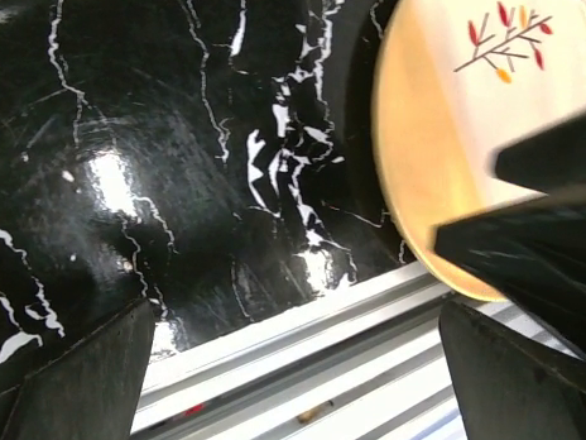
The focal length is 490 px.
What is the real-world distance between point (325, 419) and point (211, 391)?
0.212 feet

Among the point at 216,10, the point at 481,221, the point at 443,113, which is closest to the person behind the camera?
the point at 481,221

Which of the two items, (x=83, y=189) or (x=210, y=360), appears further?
(x=210, y=360)

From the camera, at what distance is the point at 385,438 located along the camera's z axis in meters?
0.267

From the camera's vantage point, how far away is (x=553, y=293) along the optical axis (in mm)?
162

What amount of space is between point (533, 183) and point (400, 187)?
6.2cm

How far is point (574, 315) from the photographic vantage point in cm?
16.0

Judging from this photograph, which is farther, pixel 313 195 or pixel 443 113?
pixel 443 113

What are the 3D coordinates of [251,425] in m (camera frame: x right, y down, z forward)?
(-0.020, 0.098, 0.229)

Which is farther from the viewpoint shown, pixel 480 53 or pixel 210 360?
pixel 480 53

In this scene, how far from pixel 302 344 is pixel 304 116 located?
11.3 cm

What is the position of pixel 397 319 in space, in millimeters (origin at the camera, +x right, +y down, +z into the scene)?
(60, 57, 280)

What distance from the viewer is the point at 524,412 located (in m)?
0.091

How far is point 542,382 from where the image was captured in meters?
0.086

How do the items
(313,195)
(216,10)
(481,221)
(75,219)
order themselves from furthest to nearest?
(313,195) > (216,10) > (75,219) > (481,221)

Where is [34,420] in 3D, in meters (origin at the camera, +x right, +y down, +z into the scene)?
(-0.044, 0.034, 0.083)

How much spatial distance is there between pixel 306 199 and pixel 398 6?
0.102 m

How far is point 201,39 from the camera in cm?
20.7

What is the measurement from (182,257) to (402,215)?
0.364ft

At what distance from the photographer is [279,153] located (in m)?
0.227

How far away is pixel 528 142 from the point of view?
0.687 feet

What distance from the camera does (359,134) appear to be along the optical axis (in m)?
0.248

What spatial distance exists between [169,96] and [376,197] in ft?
0.374
